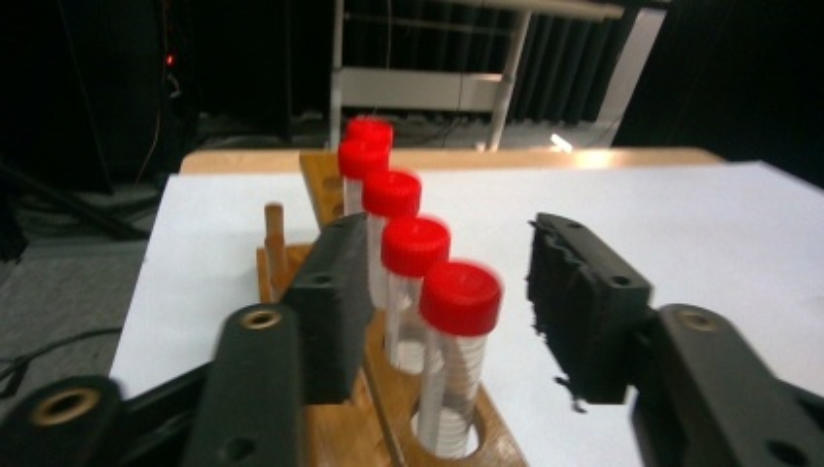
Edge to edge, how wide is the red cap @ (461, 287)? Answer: 1.6 centimetres
